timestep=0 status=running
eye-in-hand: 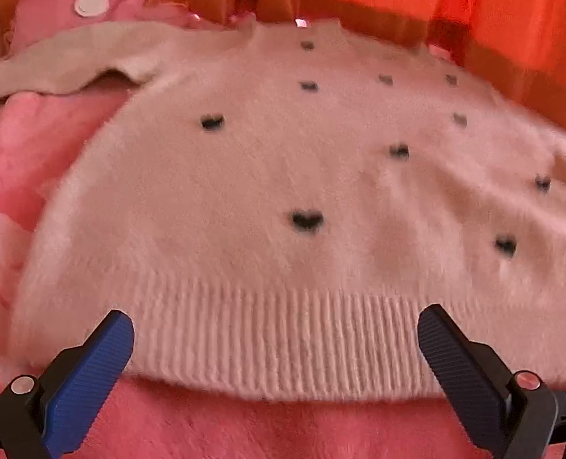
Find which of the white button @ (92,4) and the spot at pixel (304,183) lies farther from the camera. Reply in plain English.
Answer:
For the white button @ (92,4) versus the spot at pixel (304,183), the deeper object is the white button @ (92,4).
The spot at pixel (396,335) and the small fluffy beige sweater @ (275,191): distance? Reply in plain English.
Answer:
In the real scene, the spot at pixel (396,335) and the small fluffy beige sweater @ (275,191) are separated by 8.8 centimeters, point to point.
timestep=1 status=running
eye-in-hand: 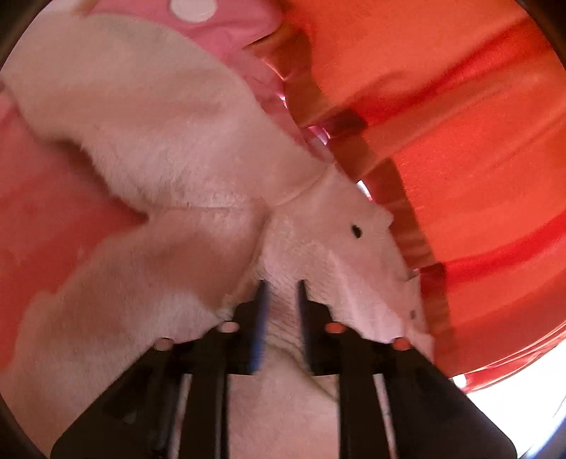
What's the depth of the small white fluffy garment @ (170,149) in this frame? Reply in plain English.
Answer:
The camera sees the small white fluffy garment @ (170,149) at a depth of 13.3 centimeters.
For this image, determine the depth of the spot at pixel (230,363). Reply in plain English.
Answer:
The depth of the spot at pixel (230,363) is 6.7 centimeters.
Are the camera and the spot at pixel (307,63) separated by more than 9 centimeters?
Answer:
Yep.
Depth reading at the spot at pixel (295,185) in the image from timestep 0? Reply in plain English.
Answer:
The spot at pixel (295,185) in the image from timestep 0 is at a depth of 17.7 centimeters.
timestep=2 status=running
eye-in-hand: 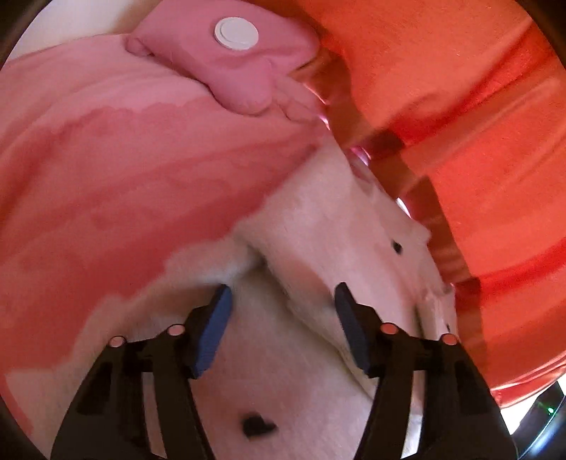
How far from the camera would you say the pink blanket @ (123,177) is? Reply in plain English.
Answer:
The pink blanket @ (123,177) has a depth from the camera of 11.5 centimeters.
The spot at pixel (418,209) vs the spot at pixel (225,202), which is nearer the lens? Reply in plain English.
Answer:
Out of the spot at pixel (418,209) and the spot at pixel (225,202), closest to the camera is the spot at pixel (225,202).
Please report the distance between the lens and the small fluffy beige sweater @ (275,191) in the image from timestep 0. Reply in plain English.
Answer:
Looking through the camera, the small fluffy beige sweater @ (275,191) in the image from timestep 0 is about 17.1 centimeters away.
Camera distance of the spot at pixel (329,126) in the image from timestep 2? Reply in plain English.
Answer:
The spot at pixel (329,126) in the image from timestep 2 appears at a camera distance of 28.8 centimeters.
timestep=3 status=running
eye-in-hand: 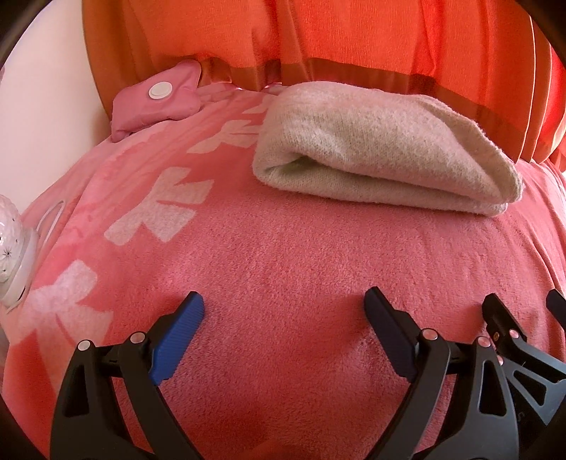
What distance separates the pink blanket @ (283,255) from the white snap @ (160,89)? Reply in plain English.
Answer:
The 3D distance between the pink blanket @ (283,255) and the white snap @ (160,89) comes to 44.3 centimeters.
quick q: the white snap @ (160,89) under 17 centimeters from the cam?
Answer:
Nope.
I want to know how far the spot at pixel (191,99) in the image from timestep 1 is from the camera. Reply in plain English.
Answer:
The camera is separated from the spot at pixel (191,99) in the image from timestep 1 by 15.5 centimeters.
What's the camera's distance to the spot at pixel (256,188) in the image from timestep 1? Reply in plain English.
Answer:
The image puts the spot at pixel (256,188) in the image from timestep 1 at a depth of 18.1 centimeters.
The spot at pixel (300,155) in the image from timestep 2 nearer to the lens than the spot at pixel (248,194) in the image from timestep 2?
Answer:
Nope.
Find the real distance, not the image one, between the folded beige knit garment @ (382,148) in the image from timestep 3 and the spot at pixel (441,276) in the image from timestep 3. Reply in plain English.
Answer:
The spot at pixel (441,276) in the image from timestep 3 lies at a distance from the folded beige knit garment @ (382,148) in the image from timestep 3 of about 9.7 centimeters.
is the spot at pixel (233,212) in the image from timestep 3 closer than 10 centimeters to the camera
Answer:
Nope.
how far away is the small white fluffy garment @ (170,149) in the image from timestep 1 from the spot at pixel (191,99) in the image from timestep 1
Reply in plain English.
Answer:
The distance from the spot at pixel (191,99) in the image from timestep 1 to the small white fluffy garment @ (170,149) in the image from timestep 1 is 6.3 centimeters.
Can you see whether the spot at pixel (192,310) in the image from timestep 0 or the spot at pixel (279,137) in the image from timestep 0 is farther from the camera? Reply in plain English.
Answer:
Of the spot at pixel (192,310) in the image from timestep 0 and the spot at pixel (279,137) in the image from timestep 0, the camera is farther from the spot at pixel (279,137) in the image from timestep 0.
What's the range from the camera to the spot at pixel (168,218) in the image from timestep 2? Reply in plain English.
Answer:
The distance from the camera to the spot at pixel (168,218) in the image from timestep 2 is 12.7 centimeters.
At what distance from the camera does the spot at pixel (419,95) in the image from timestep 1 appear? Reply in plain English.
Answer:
Seen from the camera, the spot at pixel (419,95) in the image from timestep 1 lies at a depth of 17.6 centimeters.
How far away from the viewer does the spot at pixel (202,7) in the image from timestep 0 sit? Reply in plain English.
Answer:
The depth of the spot at pixel (202,7) in the image from timestep 0 is 37.3 centimeters.
